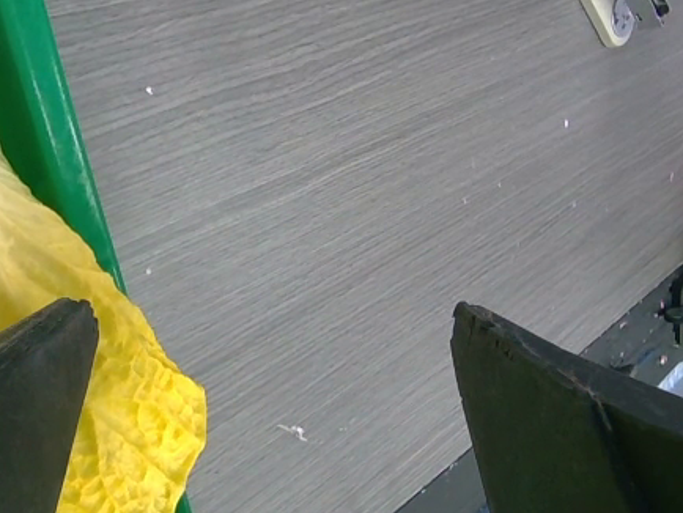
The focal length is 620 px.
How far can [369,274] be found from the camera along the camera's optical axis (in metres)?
0.338

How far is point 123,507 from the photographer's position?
136 millimetres

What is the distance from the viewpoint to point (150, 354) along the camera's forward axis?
0.159 m

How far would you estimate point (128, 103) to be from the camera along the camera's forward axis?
23.2 centimetres

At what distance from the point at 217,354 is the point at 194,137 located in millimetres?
100

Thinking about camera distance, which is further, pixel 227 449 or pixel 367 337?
pixel 367 337

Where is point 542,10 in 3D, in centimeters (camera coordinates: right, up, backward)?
(12.5, 15.4, -39.3)

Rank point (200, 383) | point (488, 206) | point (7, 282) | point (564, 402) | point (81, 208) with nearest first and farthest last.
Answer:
point (564, 402)
point (7, 282)
point (81, 208)
point (200, 383)
point (488, 206)

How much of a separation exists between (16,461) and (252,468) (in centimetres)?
22.2

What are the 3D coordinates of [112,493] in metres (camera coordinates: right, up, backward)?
(-0.051, -0.053, -0.135)

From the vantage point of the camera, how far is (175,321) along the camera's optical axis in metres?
0.265

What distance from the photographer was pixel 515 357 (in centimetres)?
11.5

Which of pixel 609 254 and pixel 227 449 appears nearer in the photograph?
pixel 227 449

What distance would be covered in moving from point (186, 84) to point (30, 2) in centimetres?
10.0

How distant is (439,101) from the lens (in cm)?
34.8

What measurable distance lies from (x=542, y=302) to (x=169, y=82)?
323 millimetres

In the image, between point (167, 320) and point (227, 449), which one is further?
point (227, 449)

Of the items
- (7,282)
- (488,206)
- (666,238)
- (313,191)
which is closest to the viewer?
(7,282)

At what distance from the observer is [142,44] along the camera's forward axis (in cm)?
23.0

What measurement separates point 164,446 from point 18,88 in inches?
3.88

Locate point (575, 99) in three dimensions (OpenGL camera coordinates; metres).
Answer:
(0.160, 0.108, -0.438)

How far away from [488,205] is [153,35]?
0.780 feet

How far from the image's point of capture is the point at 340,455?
352 mm
